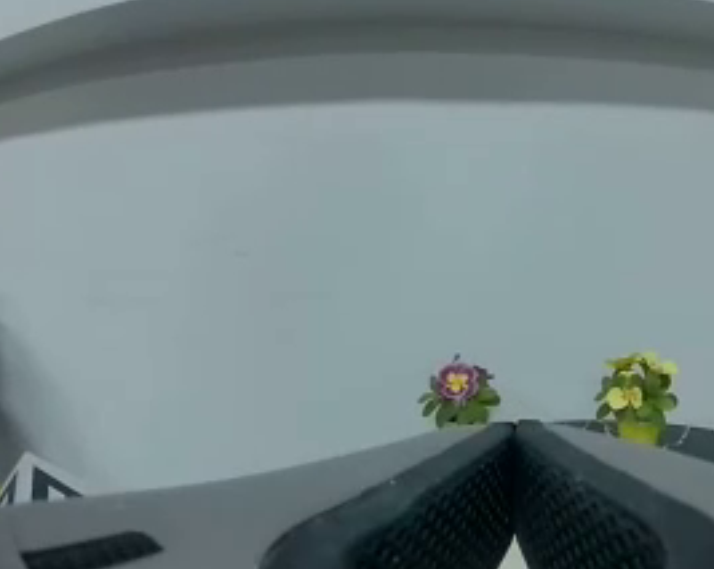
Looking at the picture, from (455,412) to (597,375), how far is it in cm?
30.6

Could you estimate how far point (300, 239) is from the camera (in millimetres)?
750

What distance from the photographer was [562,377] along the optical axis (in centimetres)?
67.9

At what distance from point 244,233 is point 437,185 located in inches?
14.20

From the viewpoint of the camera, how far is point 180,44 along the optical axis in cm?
78.2

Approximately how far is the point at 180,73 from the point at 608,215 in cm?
89.4

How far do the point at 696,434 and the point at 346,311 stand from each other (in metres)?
0.65

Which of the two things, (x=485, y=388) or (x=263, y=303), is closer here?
(x=485, y=388)

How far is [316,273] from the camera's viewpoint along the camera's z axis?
749 mm

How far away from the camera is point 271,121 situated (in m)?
0.75

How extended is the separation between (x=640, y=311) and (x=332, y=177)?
63.1cm

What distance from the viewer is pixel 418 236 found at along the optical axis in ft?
2.32

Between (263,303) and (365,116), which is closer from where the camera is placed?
(365,116)

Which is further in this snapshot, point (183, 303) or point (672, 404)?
point (183, 303)

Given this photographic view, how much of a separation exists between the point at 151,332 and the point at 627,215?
0.95m

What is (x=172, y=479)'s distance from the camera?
851 millimetres

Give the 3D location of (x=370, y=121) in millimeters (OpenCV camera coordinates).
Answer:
(13, -292, 711)

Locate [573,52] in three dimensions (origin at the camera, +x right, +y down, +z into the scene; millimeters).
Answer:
(391, -454, 619)

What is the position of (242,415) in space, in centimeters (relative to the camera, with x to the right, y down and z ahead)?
(-22.3, 24.6, 80.3)

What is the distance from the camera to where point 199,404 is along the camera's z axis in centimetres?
82.0

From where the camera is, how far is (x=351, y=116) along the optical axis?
71.7 cm
